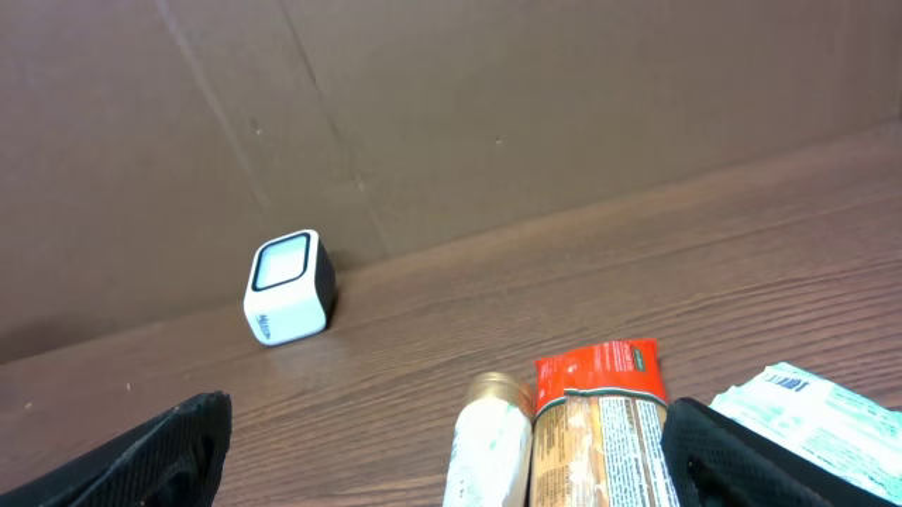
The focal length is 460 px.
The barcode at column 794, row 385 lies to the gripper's right.
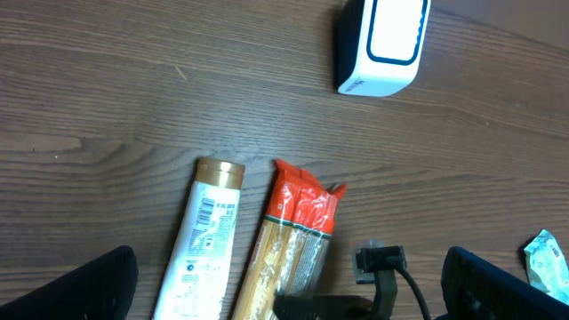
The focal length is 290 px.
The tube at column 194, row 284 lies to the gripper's left.
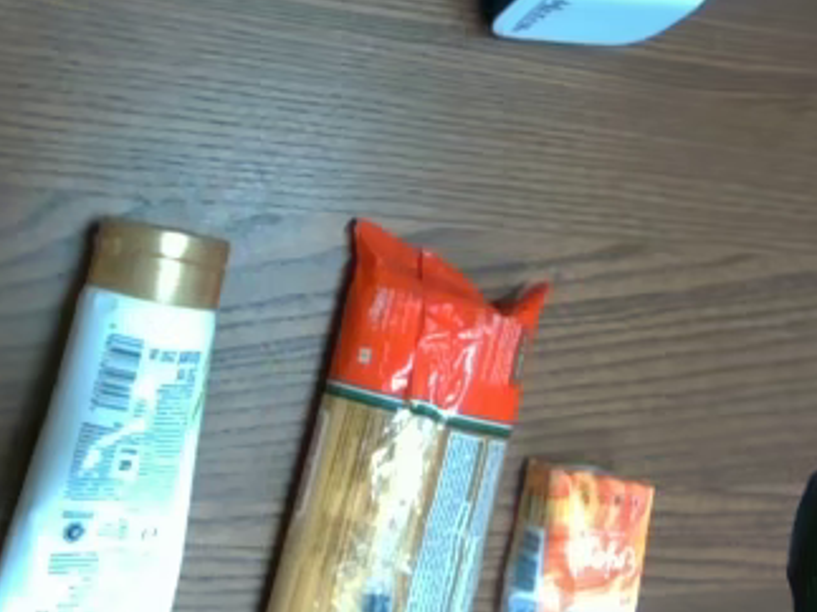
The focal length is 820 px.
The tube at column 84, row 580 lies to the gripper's left.
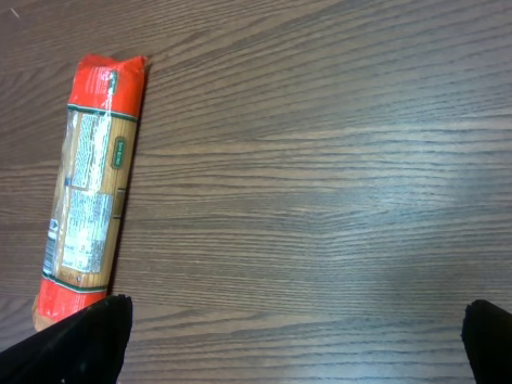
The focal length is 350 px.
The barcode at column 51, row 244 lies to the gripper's left.
